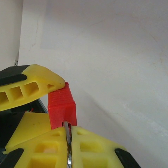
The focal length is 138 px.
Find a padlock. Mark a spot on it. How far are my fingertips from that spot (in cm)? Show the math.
Where the fingertips would meet: at (69, 133), depth ≈ 9.4 cm
Padlock: at (62, 102), depth ≈ 9.9 cm
Ahead = object depth - fingertip depth = 9.9 - 9.4 = 0.5 cm
Right of the fingertips ≈ -0.4 cm
Down from the fingertips ≈ -2.0 cm
Distance = sqrt(ahead^2 + right^2 + down^2) = sqrt(0.5^2 + (-0.4)^2 + (-2.0)^2) = 2.1 cm
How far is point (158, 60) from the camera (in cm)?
15.0
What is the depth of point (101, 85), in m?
0.22
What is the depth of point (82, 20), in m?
0.25
